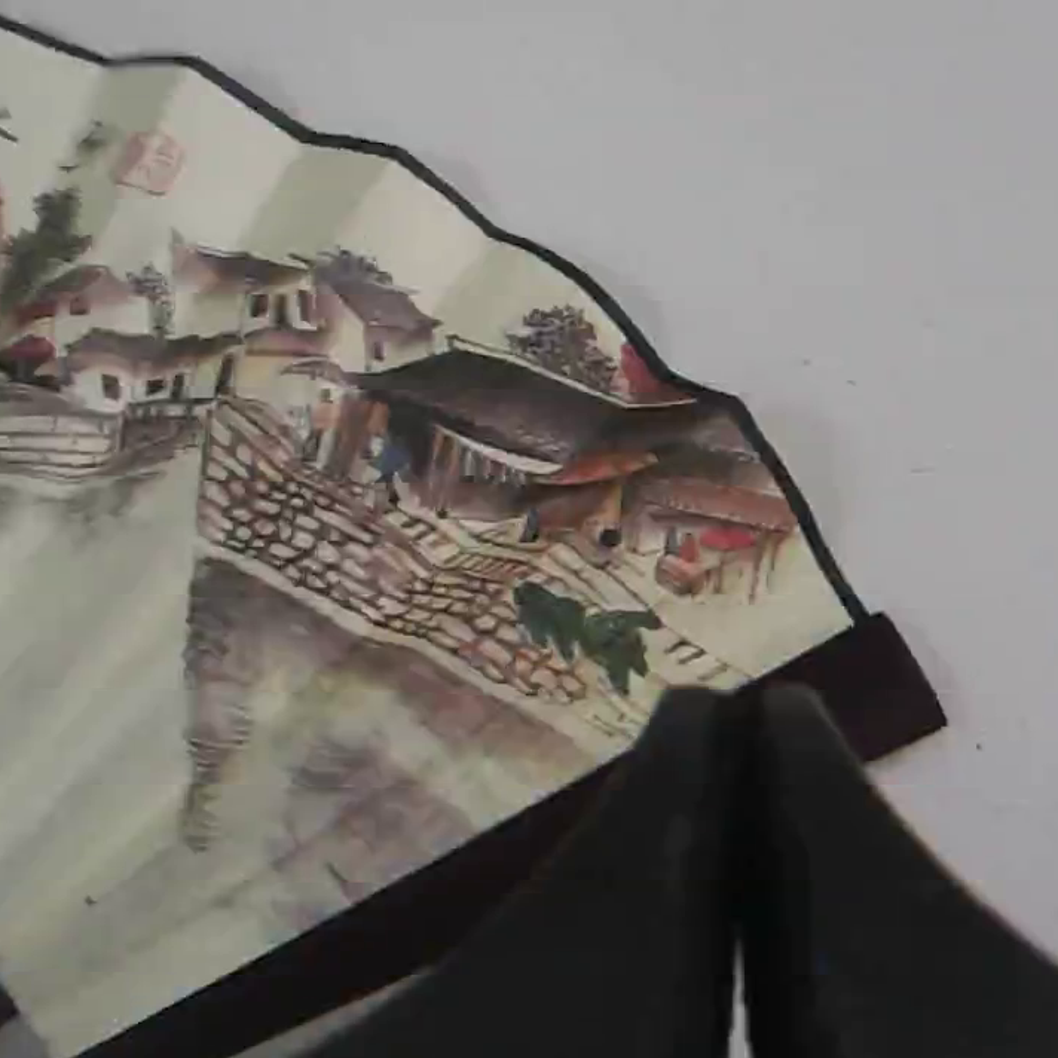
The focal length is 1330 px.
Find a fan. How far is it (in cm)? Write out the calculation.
Position in the image: (275, 522)
Endpoints: (339, 138), (339, 1000)
Size in pixels = 1000 - 138 = 862 px
Physical size ≈ 21.2 cm
Depth = focal length · physical size / size in pixels = 1330 · 21.2 / 862 = 32.7 cm
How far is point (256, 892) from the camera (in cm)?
28.9
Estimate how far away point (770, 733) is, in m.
0.102
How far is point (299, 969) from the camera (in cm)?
28.5
